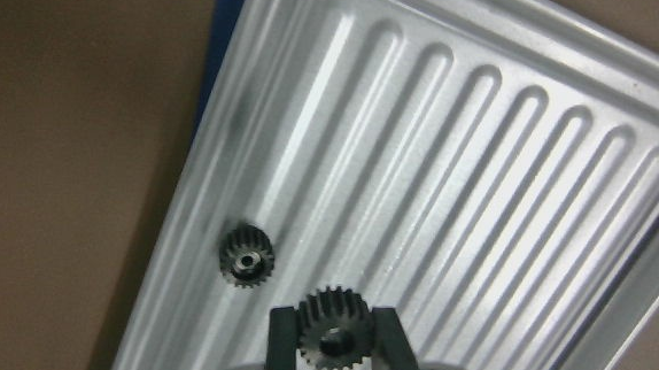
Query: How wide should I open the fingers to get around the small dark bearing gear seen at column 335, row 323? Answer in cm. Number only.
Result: 1.9
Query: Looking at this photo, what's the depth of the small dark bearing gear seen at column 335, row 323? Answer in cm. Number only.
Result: 13.9
